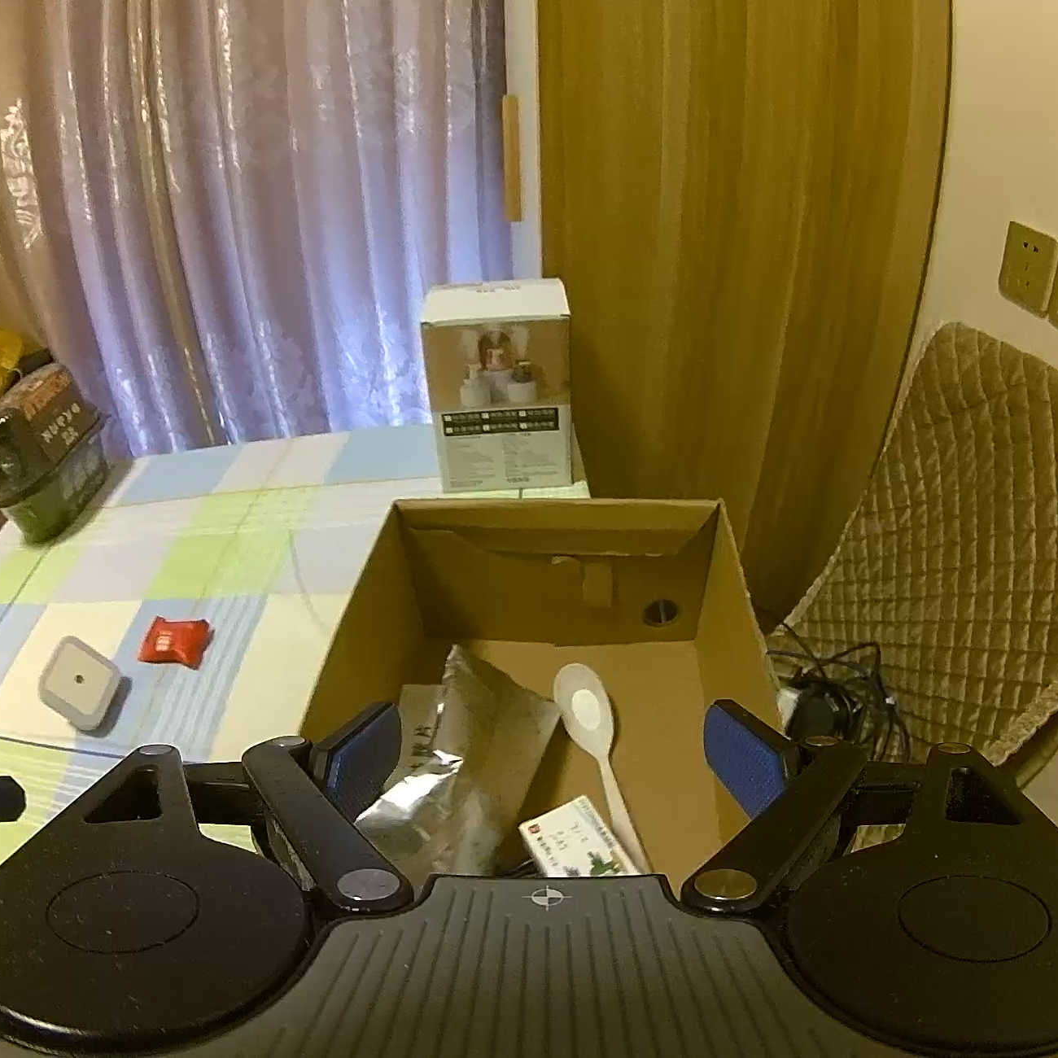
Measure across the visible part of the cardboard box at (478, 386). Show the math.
True size ≈ 12.8 cm
Edge pixels: (429, 389), (569, 381)
Size in the image = sqrt((569 - 429)^2 + (389 - 381)^2) = 140 px
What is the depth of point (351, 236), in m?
1.288
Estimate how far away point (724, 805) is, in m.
0.340
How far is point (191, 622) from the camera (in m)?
0.466
